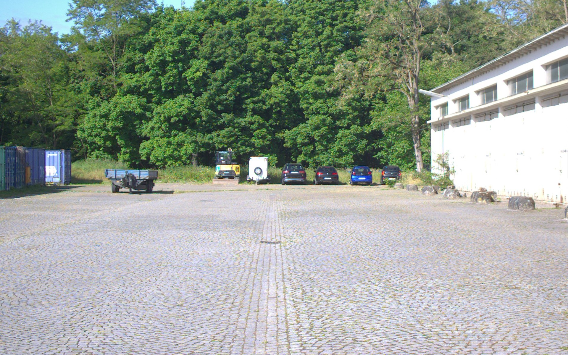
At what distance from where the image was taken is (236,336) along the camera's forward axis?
9.26 meters

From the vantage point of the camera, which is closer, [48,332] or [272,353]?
[272,353]

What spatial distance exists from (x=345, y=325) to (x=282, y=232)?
576 inches

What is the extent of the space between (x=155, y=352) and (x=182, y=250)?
10.5m

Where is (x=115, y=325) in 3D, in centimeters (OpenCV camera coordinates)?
(-160, 146, 978)

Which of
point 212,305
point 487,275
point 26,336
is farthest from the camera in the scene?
point 487,275

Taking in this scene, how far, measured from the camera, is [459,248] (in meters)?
17.7

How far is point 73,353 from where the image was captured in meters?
8.36

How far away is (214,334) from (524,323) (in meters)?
2.88

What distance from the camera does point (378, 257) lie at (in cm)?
1658

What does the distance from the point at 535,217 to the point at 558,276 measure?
44.7 feet

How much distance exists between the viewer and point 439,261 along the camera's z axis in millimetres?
15596

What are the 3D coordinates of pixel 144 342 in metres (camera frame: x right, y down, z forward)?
(-1.20, 1.46, 8.85)

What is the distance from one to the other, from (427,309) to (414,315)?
465 millimetres

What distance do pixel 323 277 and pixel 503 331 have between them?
17.0ft

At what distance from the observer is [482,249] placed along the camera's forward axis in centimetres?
1737

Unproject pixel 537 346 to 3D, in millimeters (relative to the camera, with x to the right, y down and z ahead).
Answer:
(2094, 1407, 8323)

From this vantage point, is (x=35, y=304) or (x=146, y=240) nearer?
(x=35, y=304)

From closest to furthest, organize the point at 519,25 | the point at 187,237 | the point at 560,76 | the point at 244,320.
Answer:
the point at 244,320 < the point at 187,237 < the point at 560,76 < the point at 519,25

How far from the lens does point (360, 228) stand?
24.3 m

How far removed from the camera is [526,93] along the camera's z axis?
37.8 m

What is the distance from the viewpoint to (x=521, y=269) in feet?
46.0

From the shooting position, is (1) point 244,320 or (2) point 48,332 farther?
(1) point 244,320
